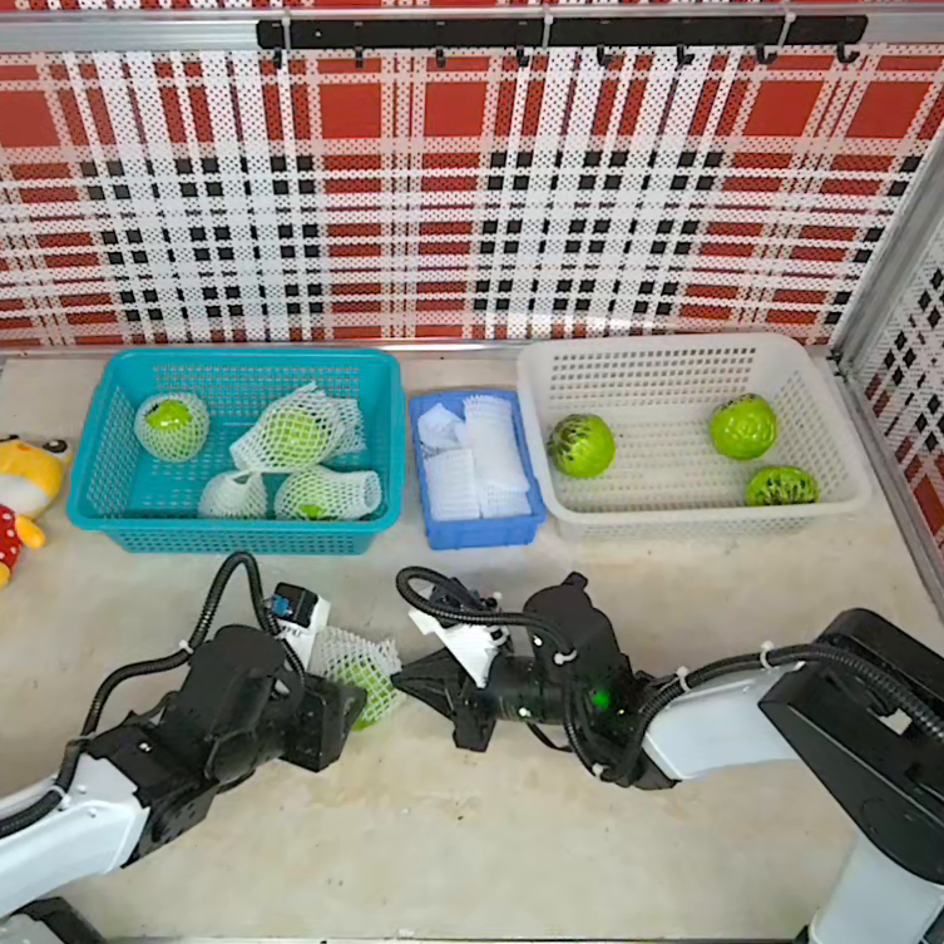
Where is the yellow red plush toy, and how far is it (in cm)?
(16, 478), 101.4 cm
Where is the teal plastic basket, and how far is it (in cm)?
(250, 449), 100.0 cm
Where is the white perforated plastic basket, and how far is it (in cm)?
(686, 478), 109.8 cm
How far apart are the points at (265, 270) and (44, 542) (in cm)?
44.0
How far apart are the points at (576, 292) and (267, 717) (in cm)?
74.3
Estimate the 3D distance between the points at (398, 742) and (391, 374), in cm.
41.5
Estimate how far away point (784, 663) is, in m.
0.565
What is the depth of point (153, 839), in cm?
62.2
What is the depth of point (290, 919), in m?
0.795
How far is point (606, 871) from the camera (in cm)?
82.4
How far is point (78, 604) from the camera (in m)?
0.997
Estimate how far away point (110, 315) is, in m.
1.248
